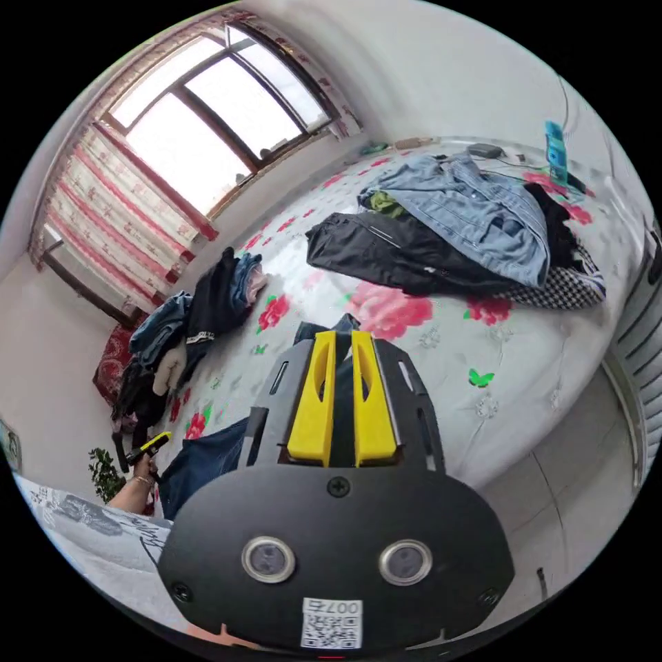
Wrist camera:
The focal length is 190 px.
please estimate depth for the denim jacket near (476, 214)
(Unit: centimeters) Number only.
26
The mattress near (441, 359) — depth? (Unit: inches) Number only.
10
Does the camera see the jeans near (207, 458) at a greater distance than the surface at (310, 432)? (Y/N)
Y
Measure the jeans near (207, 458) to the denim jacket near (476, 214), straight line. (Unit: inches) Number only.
33
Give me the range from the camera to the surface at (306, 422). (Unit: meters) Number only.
0.07
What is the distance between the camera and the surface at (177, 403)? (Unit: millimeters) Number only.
695
